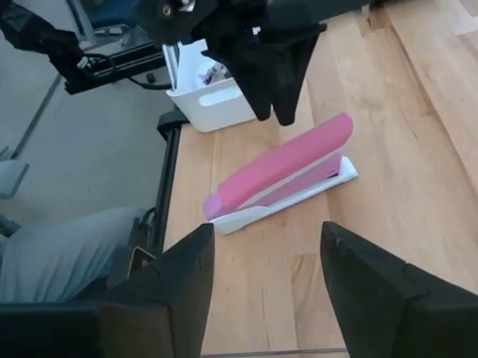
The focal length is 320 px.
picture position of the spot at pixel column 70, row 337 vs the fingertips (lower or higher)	lower
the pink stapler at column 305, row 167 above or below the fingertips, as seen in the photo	above
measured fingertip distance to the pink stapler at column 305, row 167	21.9 cm
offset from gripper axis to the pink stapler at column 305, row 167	5.4 cm right; 4.4 cm down
